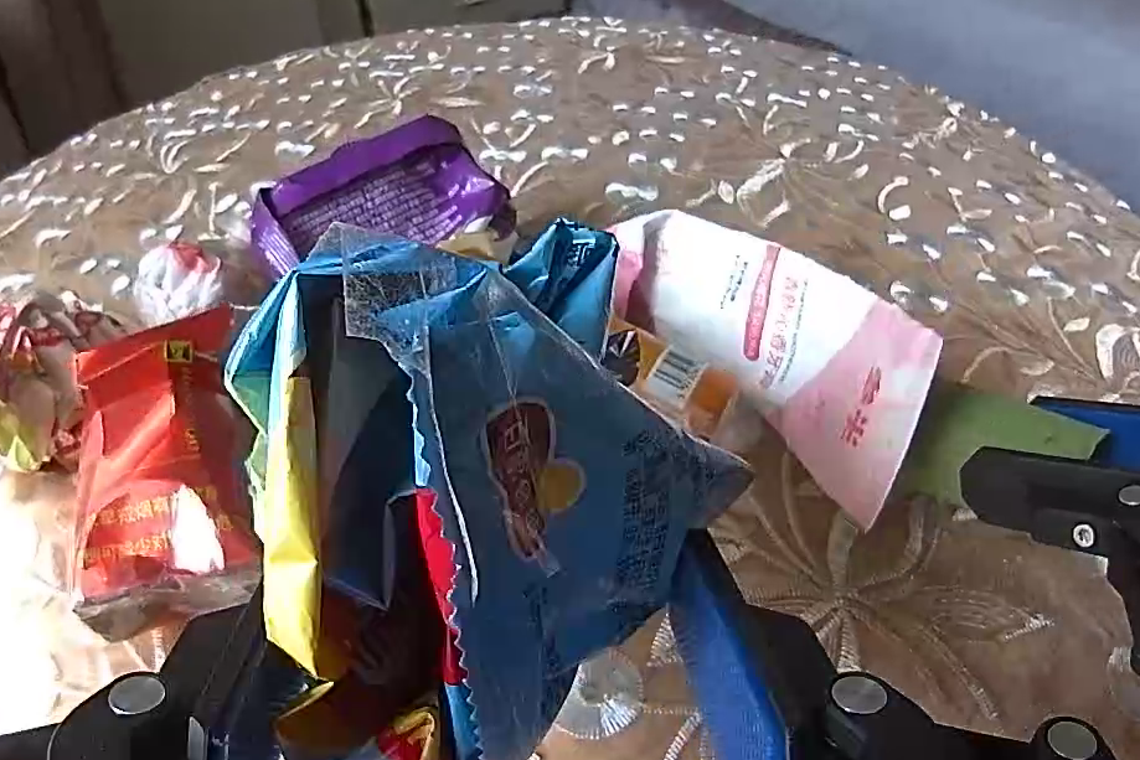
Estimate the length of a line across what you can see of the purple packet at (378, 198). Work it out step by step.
Physical size ≈ 8.3 cm
Opposite edges: (250, 244), (477, 163)
Size in pixels = sqrt((477 - 250)^2 + (244 - 163)^2) = 241 px
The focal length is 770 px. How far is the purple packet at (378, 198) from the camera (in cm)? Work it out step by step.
Distance = focal length * physical size / size in pixels = 770 * 8.3 / 241 = 26.5 cm
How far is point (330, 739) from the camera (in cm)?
8.7
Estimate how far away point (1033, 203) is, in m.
0.310
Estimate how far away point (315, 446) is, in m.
0.081
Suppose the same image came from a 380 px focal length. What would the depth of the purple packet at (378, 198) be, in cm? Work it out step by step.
Distance = focal length * physical size / size in pixels = 380 * 8.3 / 241 = 13.1 cm
